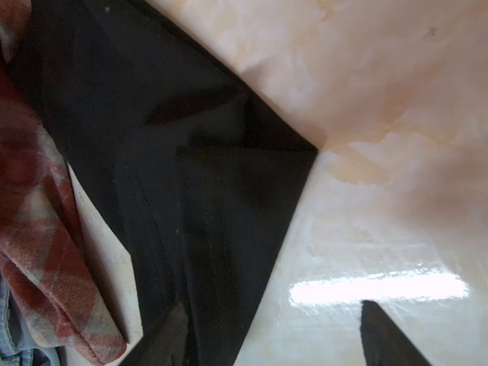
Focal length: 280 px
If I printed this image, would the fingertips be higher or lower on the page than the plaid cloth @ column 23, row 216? lower
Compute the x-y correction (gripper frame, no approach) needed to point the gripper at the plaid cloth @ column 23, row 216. left 24.8 cm; down 7.9 cm
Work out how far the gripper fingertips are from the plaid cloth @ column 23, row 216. 30.6 cm
